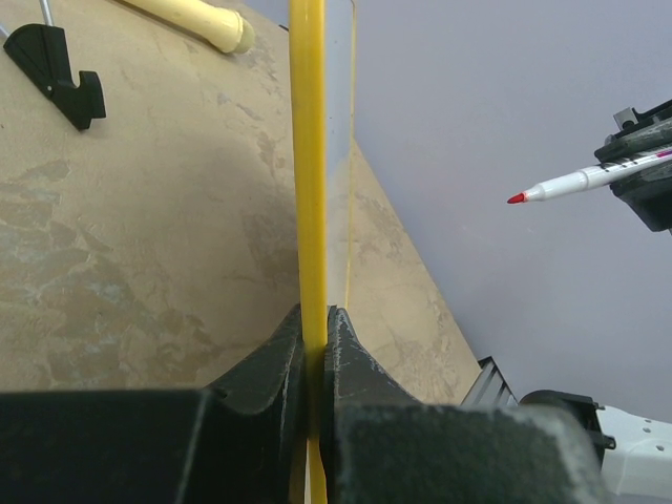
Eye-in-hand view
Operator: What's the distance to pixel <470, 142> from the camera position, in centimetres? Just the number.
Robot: 68.8
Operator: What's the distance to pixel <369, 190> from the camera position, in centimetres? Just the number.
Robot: 68.3
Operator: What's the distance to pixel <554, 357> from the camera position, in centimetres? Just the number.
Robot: 65.8
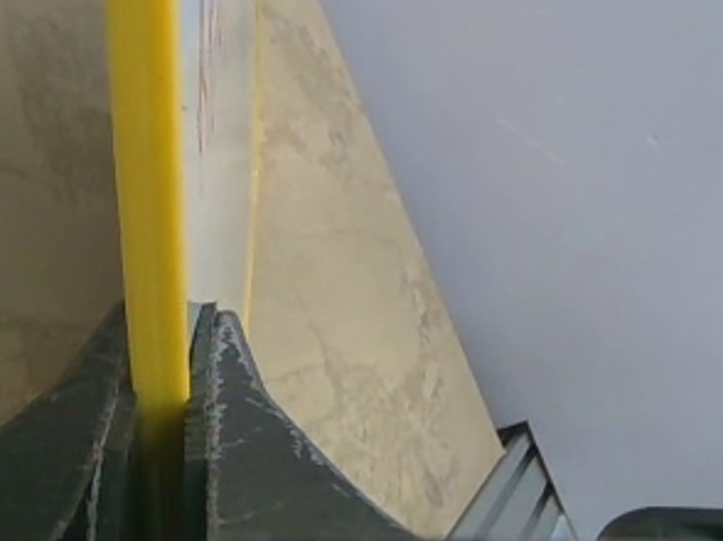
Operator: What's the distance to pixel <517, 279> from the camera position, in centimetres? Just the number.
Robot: 73.7
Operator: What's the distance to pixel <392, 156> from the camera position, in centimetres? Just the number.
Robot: 74.9
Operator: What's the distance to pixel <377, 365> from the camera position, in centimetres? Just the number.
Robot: 56.0
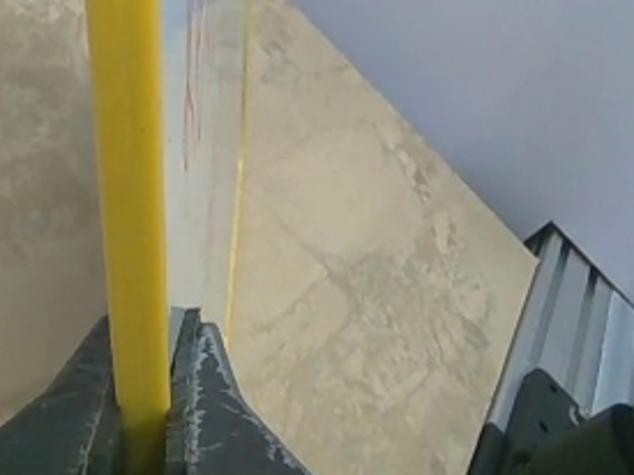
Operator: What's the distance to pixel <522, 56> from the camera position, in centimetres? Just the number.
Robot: 67.5
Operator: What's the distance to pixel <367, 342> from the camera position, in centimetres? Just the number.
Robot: 47.7
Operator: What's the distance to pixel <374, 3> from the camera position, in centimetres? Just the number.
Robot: 69.1
